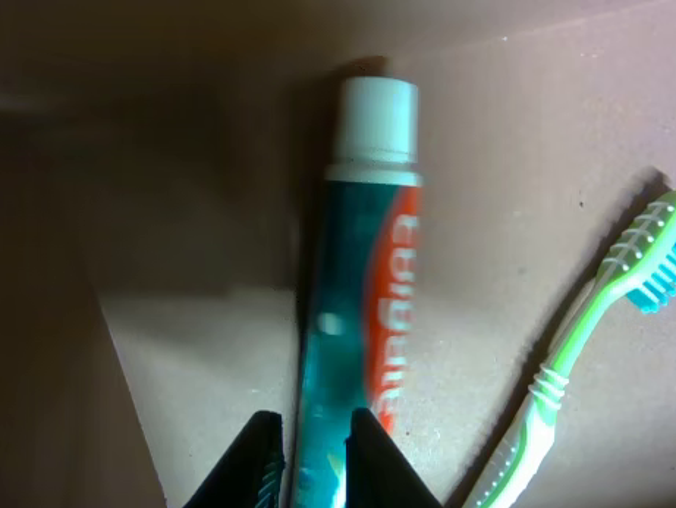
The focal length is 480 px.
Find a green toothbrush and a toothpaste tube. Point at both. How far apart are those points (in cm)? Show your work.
Green toothbrush: pixel (659, 248), depth ≈ 12.3 cm
Toothpaste tube: pixel (362, 287), depth ≈ 10.7 cm
Gap across the image ≈ 8.0 cm
Depth gap = 12.3 - 10.7 = 1.6 cm
Total distance = √(gap across the image² + depth gap²) = √(8.0² + 1.6²) = 8.2 cm
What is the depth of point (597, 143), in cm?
12.6
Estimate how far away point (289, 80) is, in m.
0.118
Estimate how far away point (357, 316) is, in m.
0.107
